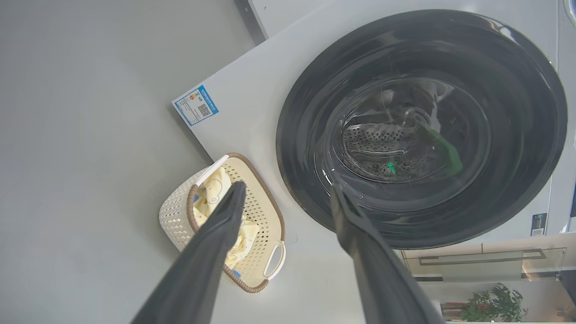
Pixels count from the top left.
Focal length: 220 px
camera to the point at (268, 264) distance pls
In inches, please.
21.0 in
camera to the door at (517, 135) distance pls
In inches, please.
13.4 in
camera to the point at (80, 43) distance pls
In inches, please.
16.2 in
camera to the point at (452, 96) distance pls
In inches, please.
14.6 in
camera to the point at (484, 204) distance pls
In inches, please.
16.3 in
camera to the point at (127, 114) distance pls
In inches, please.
18.0 in
